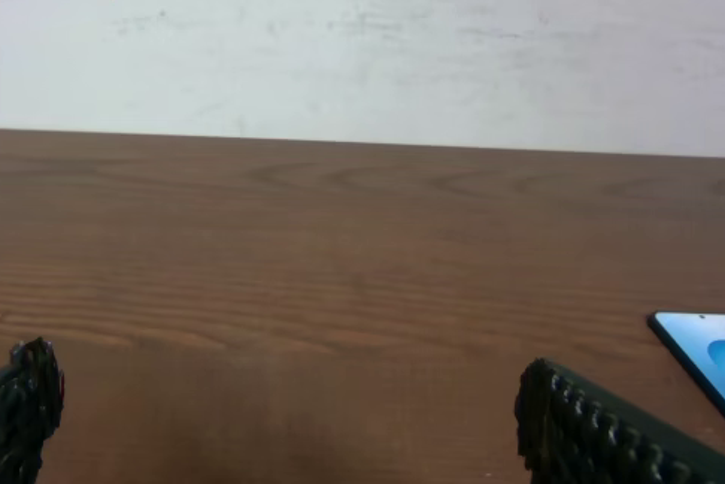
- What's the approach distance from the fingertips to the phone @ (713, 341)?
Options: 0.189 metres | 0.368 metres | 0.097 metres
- 0.189 metres
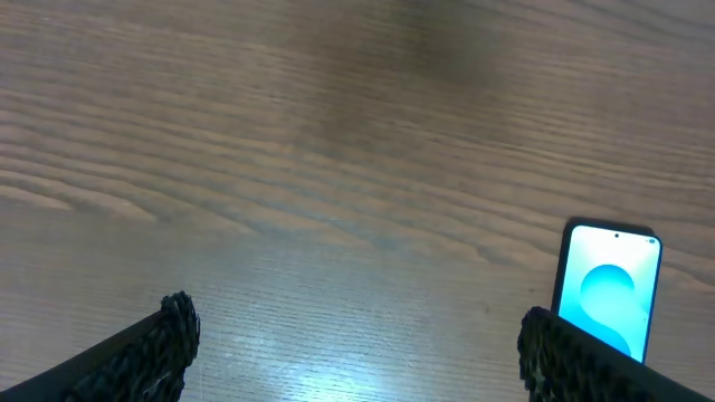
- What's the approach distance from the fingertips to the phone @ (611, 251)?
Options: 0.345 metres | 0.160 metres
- 0.160 metres
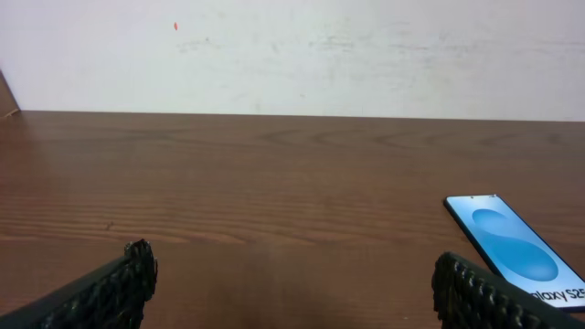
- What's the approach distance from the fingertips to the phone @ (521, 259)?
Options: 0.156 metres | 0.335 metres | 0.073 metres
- 0.156 metres
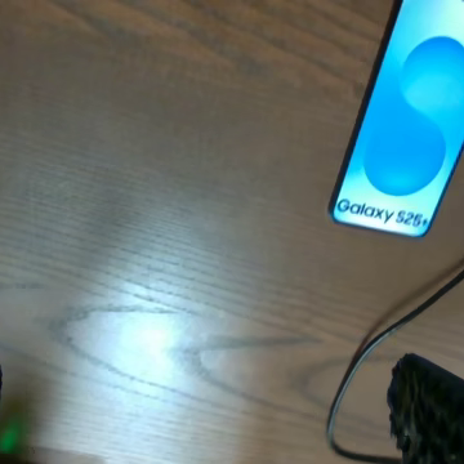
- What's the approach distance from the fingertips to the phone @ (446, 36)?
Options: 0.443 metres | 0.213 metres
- 0.213 metres
